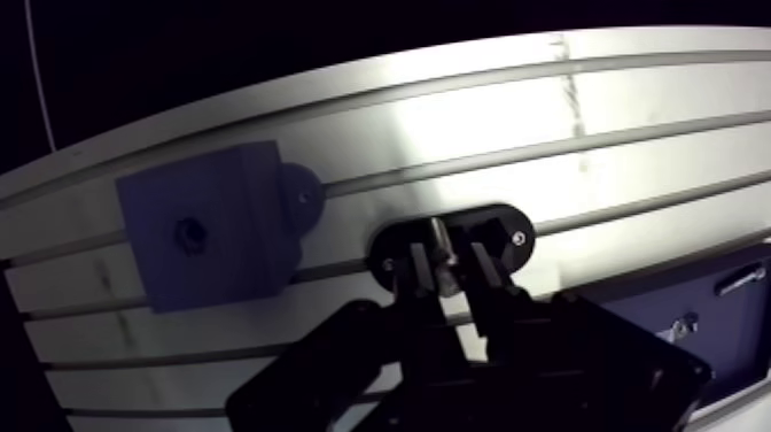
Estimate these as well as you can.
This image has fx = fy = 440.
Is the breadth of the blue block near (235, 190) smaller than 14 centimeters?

Yes

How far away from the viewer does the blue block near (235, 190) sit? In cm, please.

Approx. 19.8 centimeters

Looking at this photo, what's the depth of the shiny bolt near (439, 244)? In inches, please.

Approx. 7.3 inches

